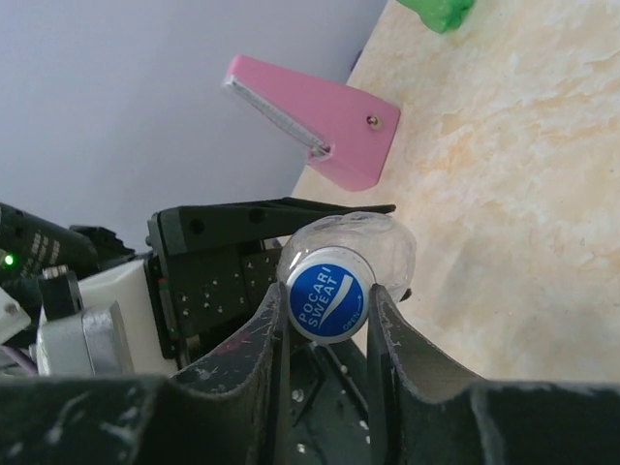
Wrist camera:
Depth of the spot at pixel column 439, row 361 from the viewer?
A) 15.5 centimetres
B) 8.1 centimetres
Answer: B
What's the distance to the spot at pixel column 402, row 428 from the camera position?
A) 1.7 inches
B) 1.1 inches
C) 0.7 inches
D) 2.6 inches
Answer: D
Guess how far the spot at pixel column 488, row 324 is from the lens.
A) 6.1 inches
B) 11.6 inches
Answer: B
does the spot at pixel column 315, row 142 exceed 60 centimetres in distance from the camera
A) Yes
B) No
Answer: B
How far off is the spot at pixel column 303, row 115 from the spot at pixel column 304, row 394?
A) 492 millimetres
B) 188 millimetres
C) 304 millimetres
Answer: C
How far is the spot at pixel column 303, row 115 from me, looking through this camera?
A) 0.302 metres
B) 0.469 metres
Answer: B
